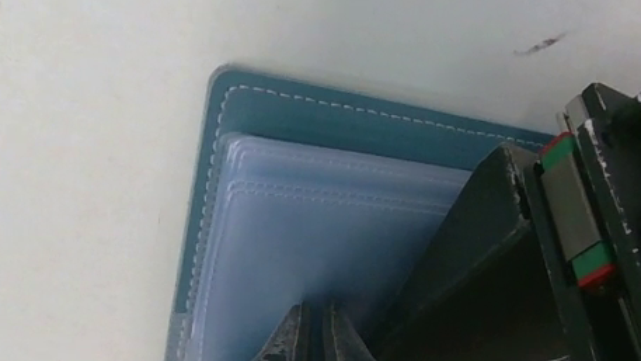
Only counting the approach direction, the card holder seen at (281, 191) is forward of the fingertip plane by 0.7 inches.
The remaining forward travel before the fingers are even with the pocket seen at (340, 221) is 0.7 inches.
The lateral offset of the card holder seen at (281, 191) from the gripper fingertips is 0.3 inches to the left.
